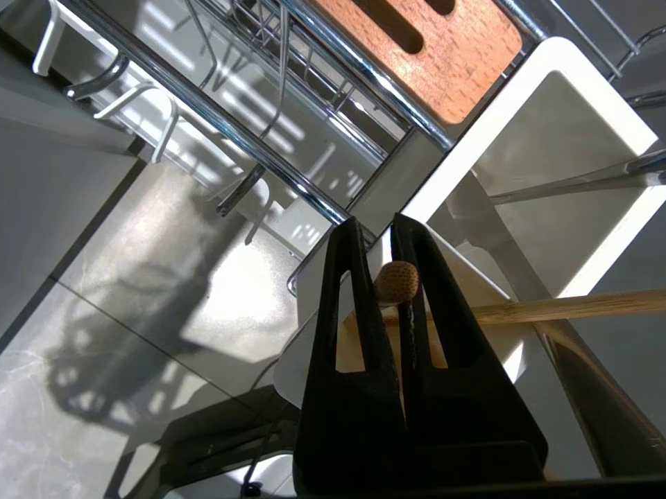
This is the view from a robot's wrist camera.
Input: Say the depth of the spot at pixel x=2, y=91.
[A] 33.3 centimetres
[B] 73.1 centimetres
[C] 49.3 centimetres
[D] 108.3 centimetres
Output: A
Input: What's the depth to the floor tiles located at x=112, y=333?
[A] 21.1 centimetres
[B] 39.6 centimetres
[C] 139.0 centimetres
[D] 74.2 centimetres
Output: D
Input: Pick the farther one: the spot at pixel x=17, y=390 or the spot at pixel x=558, y=75.
[A] the spot at pixel x=558, y=75
[B] the spot at pixel x=17, y=390
Output: B
Input: Is the spot at pixel x=250, y=361 in excess of 200 centimetres from the lens?
[A] No
[B] Yes
Output: A
Input: Could you tell me how far apart the floor tiles located at x=112, y=333 and the spot at pixel x=2, y=91 really are?
[A] 167.6 centimetres
[B] 49.4 centimetres
[C] 91.0 centimetres
Output: B
